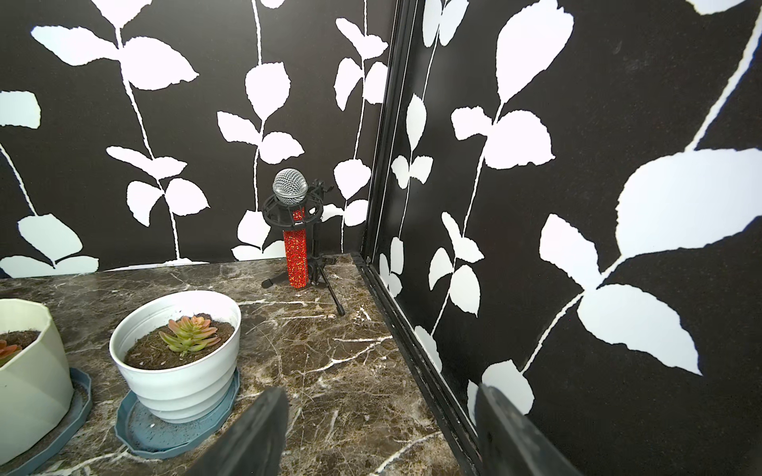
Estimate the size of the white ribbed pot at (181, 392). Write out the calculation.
Physical span: about 15.2 cm
Opposite edges: (154, 300), (218, 403)
Apparent span = sqrt((218 - 154)^2 + (403 - 300)^2) = 121 px
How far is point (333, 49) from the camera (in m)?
0.54
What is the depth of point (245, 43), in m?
0.48
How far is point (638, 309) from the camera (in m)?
0.25
